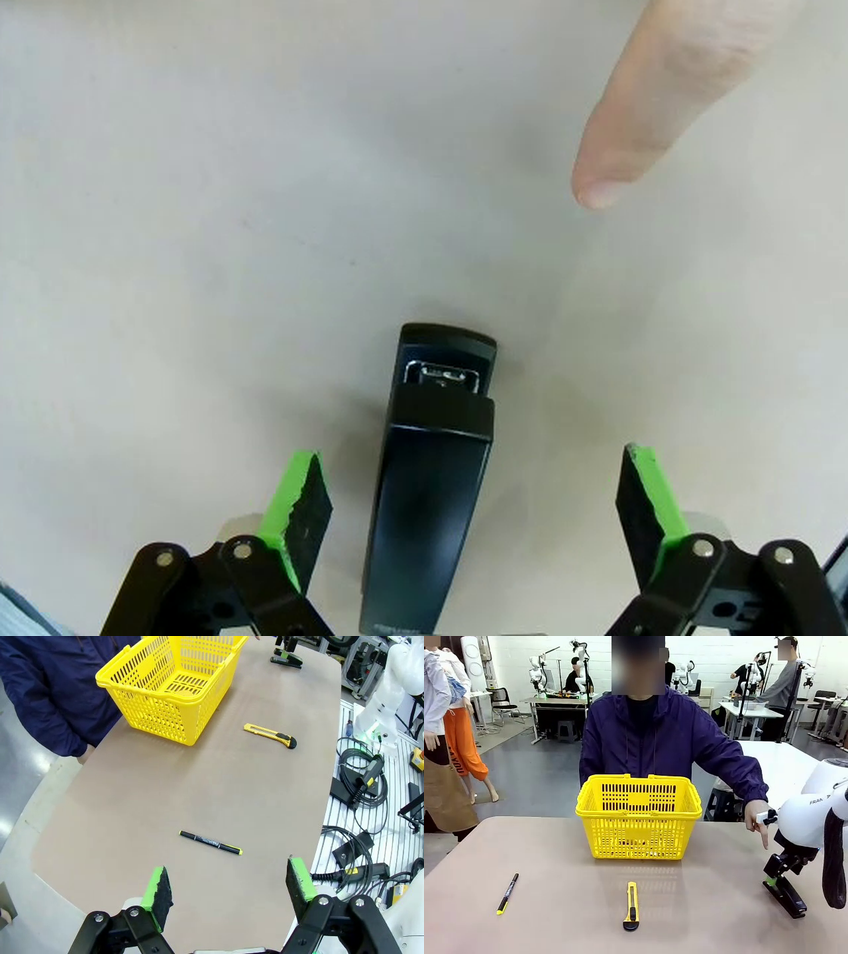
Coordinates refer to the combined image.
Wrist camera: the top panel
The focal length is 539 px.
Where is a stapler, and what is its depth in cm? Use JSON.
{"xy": [429, 495], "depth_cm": 13.8}
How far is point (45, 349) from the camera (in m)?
0.180
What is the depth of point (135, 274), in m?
0.175
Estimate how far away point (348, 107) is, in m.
0.165
